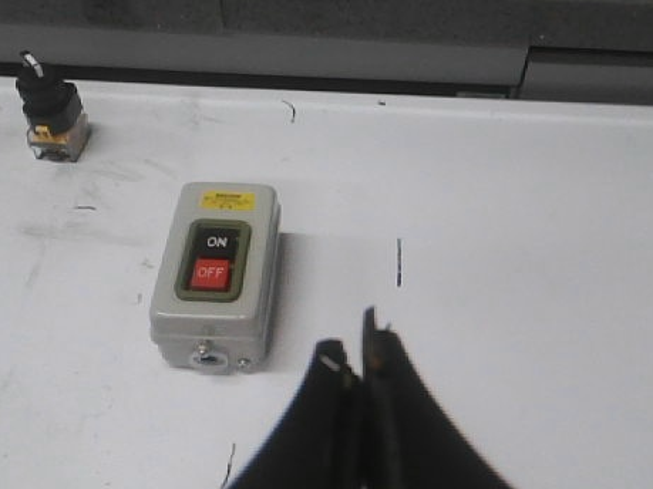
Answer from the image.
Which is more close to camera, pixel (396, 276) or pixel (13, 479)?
pixel (13, 479)
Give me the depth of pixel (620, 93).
0.531 metres
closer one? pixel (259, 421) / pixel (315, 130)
pixel (259, 421)
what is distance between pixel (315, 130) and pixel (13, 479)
0.290 metres
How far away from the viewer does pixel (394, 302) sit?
0.415 metres
